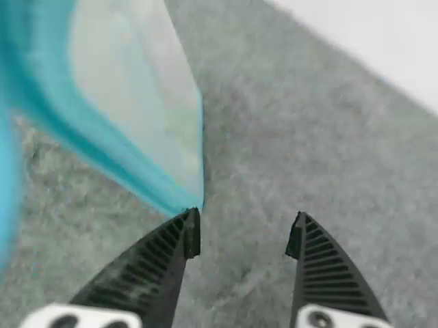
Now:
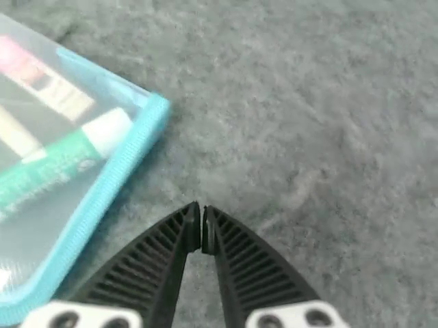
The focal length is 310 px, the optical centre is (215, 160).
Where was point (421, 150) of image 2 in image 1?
hidden
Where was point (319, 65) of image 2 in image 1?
[277, 186]
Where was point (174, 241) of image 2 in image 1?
on the gripper
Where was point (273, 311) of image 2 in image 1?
on the gripper
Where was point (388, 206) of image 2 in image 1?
hidden
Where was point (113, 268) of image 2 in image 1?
on the gripper
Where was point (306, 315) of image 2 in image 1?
on the gripper
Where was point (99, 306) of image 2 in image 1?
on the gripper
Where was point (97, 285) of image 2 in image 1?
on the gripper
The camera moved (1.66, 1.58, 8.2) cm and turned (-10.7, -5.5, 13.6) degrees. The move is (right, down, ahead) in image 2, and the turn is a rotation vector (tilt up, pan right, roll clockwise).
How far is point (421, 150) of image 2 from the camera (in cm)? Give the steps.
Match in image 1: hidden, so can't triangulate
Depth ≈ 19.8 cm
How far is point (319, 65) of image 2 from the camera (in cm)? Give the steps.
Match in image 1: (277, 186)
Lens distortion: small
Corrected for the turn = (277, 186) rotated by (10.7, 5.5, -13.6) degrees = (307, 109)
Disparity in y = 109 − 65 = 44 px
Pixels from centre = 109 − 160 = -51 px
Depth = (focal length × move down − pixels from centre × move ahead) ÷ disparity = (310 × 1.58 − (-51) × 8.2) ÷ 44 = (489.8 − (-418.2)) ÷ 44 = 908 ÷ 44 = 20.6 cm
